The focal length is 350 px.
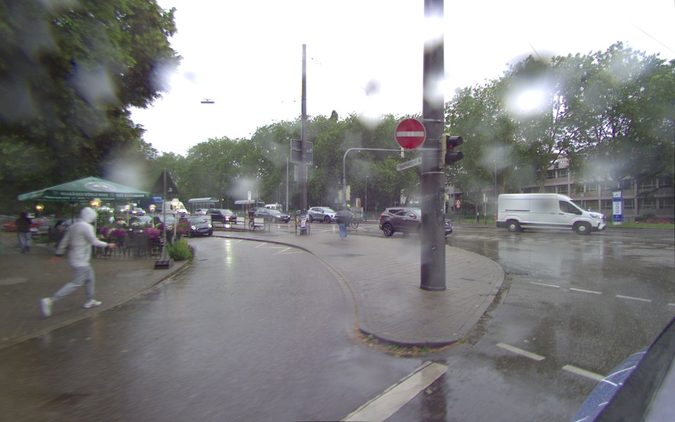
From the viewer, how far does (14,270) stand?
931 centimetres

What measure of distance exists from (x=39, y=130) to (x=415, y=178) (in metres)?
60.8

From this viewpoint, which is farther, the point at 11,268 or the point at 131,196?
the point at 131,196

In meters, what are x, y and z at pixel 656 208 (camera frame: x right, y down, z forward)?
(50.18, 0.15, 54.07)

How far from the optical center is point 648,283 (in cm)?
699

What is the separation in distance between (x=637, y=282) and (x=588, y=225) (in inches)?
615

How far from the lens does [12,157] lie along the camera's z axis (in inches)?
1098

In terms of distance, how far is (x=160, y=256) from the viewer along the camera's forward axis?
41.8 feet

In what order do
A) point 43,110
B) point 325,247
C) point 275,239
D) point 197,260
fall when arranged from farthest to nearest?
1. point 275,239
2. point 325,247
3. point 197,260
4. point 43,110

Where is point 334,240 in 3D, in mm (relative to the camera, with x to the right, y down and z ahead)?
(65, 1632, 17930)

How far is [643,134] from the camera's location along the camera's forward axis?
44.2 metres

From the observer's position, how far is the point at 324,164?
69169 millimetres

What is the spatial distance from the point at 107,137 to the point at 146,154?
64.8 meters

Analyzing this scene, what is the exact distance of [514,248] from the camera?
896 inches

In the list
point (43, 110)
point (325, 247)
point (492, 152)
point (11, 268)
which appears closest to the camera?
point (43, 110)

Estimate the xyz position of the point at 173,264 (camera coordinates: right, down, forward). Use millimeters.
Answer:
(-5115, 1771, 11174)

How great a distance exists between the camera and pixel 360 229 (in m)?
25.4

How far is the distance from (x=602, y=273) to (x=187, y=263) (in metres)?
12.2

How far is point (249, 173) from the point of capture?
78.1 metres

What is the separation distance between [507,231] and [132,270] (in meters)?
21.5

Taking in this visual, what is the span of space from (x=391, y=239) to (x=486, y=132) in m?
48.4

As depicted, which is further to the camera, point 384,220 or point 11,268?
point 384,220

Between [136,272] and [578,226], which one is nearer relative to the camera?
[136,272]
